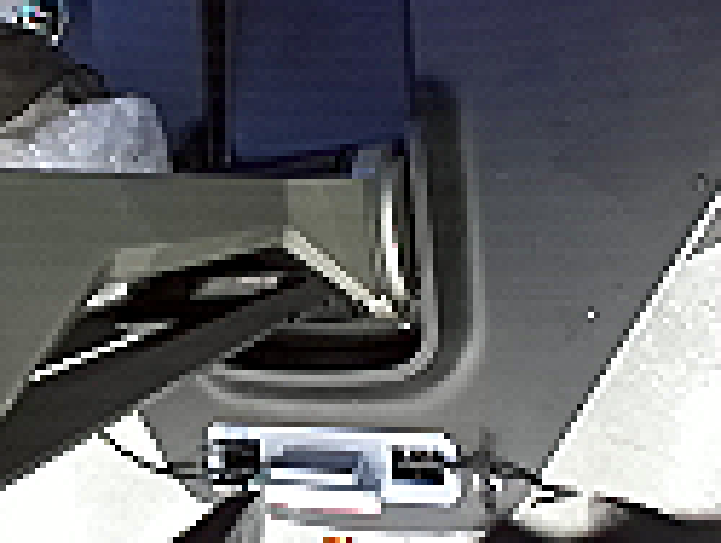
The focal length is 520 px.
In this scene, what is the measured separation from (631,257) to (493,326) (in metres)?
0.10

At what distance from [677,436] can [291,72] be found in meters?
0.60

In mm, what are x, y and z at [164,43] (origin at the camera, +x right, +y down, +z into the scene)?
(-177, -207, 470)

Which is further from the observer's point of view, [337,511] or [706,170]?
[337,511]

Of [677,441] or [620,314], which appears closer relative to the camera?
[620,314]

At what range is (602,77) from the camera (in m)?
0.35

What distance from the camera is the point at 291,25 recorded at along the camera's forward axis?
452 millimetres

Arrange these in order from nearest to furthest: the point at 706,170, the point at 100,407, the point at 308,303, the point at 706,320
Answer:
the point at 100,407 < the point at 308,303 < the point at 706,170 < the point at 706,320

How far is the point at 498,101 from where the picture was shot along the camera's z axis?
1.214ft

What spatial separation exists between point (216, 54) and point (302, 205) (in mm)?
278

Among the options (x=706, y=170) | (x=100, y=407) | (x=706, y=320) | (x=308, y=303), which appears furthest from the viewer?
(x=706, y=320)

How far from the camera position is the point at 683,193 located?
34.5 cm

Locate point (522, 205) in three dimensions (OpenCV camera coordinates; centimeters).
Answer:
(11.4, -4.7, 37.1)

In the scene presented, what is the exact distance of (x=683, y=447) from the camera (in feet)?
2.07

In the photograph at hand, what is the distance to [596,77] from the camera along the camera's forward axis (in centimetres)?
35.5

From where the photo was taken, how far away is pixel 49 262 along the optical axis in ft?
0.44

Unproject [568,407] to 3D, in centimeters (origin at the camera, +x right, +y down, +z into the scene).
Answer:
(15.0, 9.8, 37.8)

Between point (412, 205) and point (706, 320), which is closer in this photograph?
point (412, 205)

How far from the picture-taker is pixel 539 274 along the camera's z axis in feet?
1.22

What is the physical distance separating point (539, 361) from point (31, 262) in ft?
1.09

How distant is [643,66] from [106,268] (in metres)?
0.35

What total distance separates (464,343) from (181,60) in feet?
1.15

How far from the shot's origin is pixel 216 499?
50.0cm
